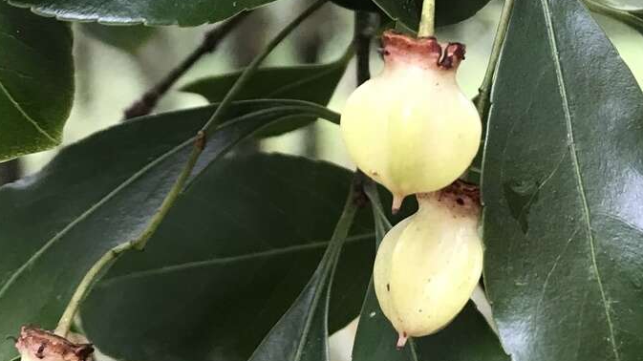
(1) How wide is the pale yellow fruit at (413, 117) where the fingers would close on it in centimetres?
Solution: 1.2
(2) Tell me the distance between the camera and the pale yellow fruit at (413, 117). [centimetres]
Solution: 14.1
